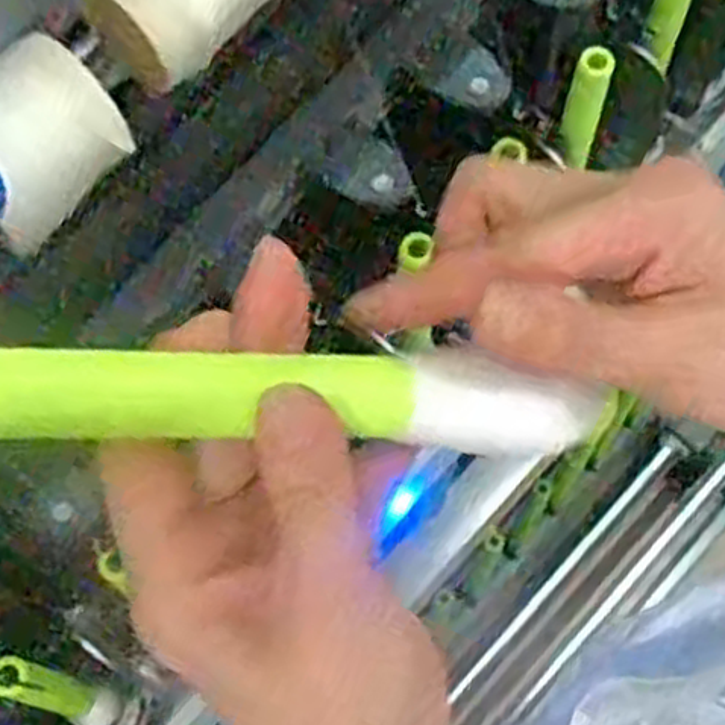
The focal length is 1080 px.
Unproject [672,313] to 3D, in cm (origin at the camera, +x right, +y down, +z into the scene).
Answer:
(7.6, -1.1, 27.2)

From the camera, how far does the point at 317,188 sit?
0.523 m

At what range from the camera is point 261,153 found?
20.24 inches

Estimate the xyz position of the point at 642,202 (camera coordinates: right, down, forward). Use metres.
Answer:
(0.070, -0.039, 0.280)

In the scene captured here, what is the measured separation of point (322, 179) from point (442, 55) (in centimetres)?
8.8

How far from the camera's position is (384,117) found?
21.17 inches

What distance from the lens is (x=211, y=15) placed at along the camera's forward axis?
12.74 inches

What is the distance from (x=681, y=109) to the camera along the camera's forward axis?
29.47 inches

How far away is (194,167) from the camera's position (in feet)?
1.640

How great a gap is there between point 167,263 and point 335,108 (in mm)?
111

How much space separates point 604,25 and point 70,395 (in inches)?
17.41

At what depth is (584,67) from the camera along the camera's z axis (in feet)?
1.920

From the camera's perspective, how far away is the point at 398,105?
540 mm

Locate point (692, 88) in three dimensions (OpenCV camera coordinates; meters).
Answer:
(0.216, -0.176, 0.746)

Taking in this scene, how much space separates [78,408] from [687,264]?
152 mm

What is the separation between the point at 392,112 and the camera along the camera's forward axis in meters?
0.540

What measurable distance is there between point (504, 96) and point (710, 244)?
300mm

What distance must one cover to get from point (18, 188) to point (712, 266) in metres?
0.184
